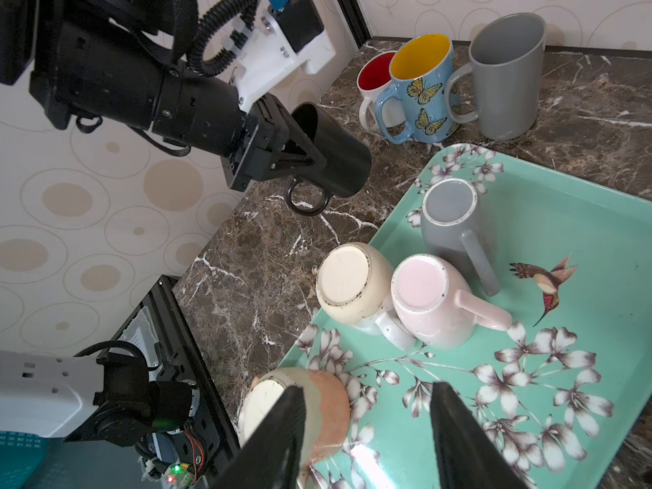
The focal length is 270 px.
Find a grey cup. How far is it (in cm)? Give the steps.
Position in the image: (459, 233)
Edges: (436, 183), (477, 275)
Size in the image = √((477 − 436)² + (275 − 183)²) = 101 px
True size ≈ 10.2 cm
Distance = focal length × true size / size in the image = 270 × 10.2 / 101 = 27.3 cm
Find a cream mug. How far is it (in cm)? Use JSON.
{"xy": [355, 272], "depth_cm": 29.0}
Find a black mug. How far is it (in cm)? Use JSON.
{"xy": [339, 177], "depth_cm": 34.2}
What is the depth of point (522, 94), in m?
0.329
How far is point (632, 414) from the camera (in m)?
0.221
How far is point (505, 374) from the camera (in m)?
0.277
